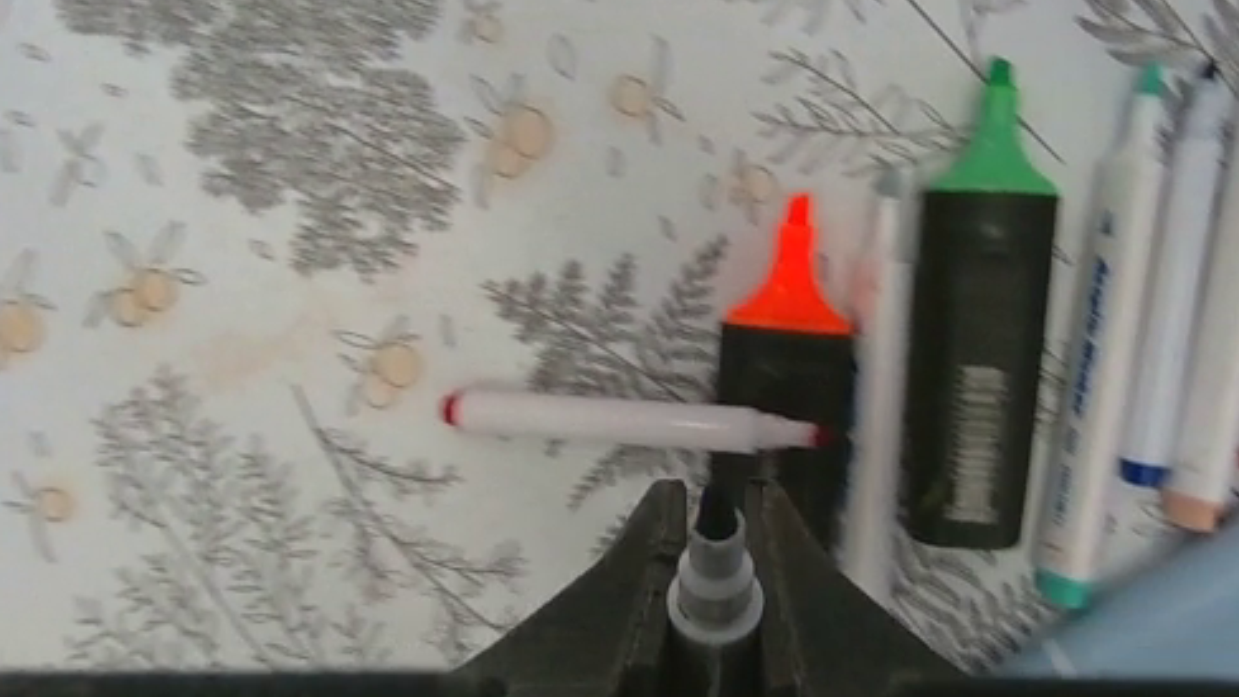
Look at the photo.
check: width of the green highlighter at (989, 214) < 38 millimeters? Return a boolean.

True

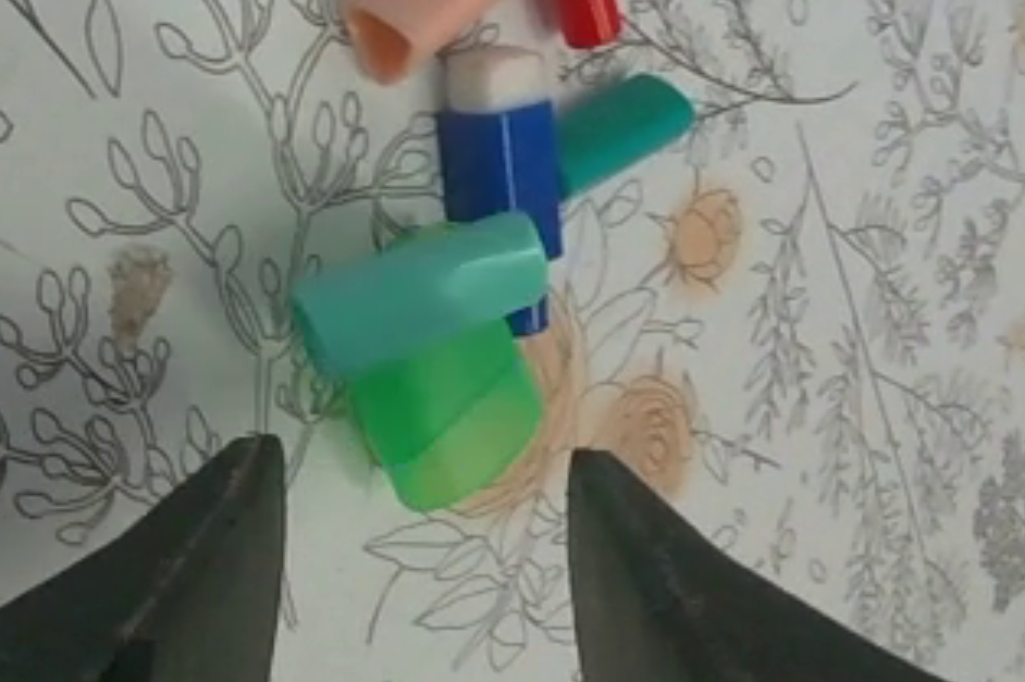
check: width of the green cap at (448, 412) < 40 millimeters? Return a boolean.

True

